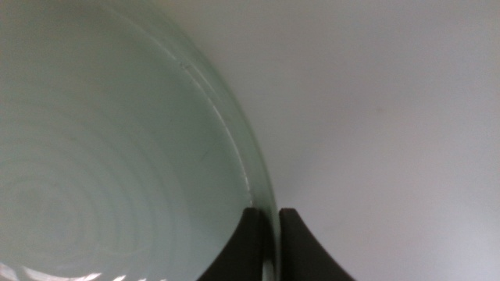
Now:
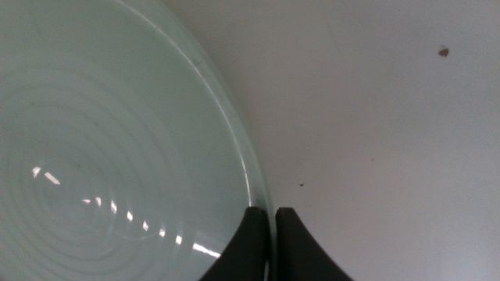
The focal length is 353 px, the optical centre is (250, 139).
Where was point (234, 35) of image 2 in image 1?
out of view
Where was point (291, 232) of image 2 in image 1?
on the gripper
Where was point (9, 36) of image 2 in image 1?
out of view
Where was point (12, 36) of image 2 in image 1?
out of view
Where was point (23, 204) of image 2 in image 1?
out of view
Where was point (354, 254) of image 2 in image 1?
out of view
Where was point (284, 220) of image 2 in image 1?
on the gripper
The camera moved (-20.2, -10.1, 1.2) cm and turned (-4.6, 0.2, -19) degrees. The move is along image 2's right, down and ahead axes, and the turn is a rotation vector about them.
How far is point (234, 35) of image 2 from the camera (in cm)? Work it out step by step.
In image 1: out of view, so can't triangulate
Estimated depth ≈ 12.9 cm
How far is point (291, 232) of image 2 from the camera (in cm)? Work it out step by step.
In image 1: it moves with the camera, so can't triangulate
Estimated depth ≈ 9.7 cm
